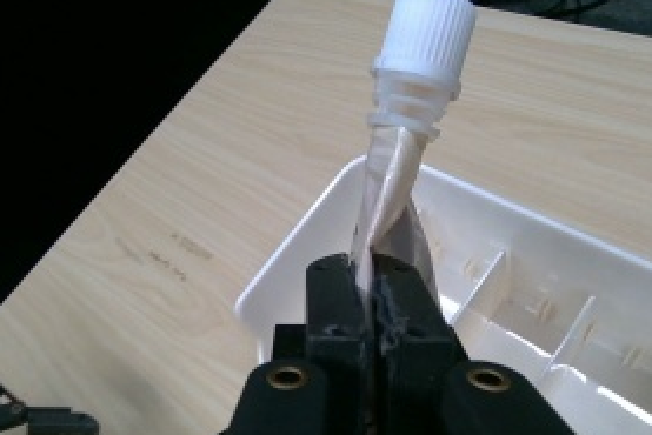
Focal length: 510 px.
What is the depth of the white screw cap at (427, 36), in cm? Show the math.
Real span ≈ 1.4 cm
Endpoints: (389, 24), (467, 50)
Span in pixels = √((467 − 389)² + (50 − 24)²) = 82 px
Distance from the camera = focal length × real span ÷ span in pixels = 510 × 1.4 ÷ 82 = 8.7 cm
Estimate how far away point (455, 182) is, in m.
0.261
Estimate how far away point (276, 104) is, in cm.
47.0
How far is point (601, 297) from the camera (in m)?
0.249
